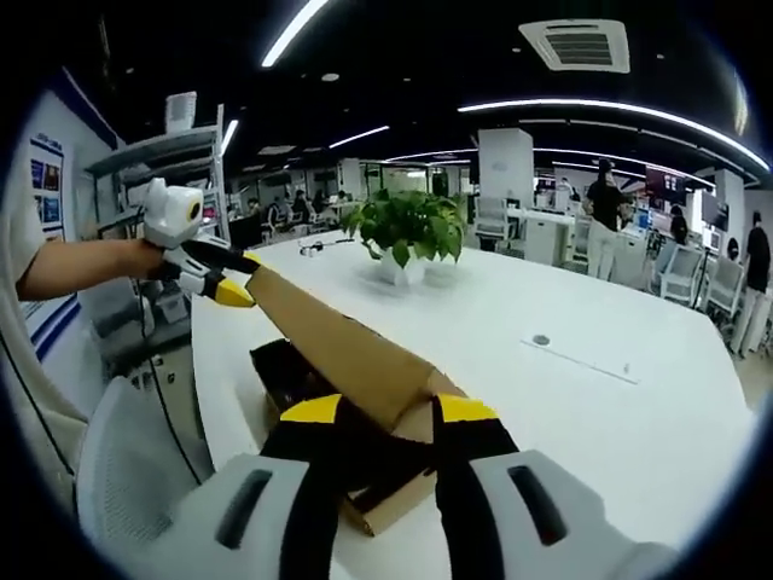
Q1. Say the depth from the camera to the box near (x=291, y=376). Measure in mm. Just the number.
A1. 370

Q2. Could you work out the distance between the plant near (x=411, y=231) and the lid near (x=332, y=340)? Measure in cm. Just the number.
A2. 58.0

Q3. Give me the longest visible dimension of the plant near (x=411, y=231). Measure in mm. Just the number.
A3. 364

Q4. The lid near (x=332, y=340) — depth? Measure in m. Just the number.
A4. 0.142

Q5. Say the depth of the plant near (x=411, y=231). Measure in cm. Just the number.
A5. 68.5

